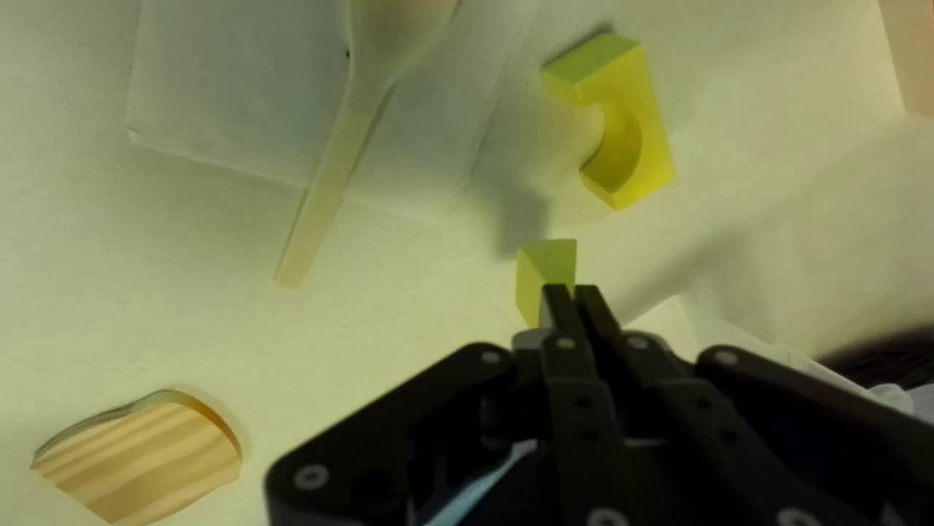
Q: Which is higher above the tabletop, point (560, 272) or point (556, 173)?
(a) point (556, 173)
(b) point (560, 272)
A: (b) point (560, 272)
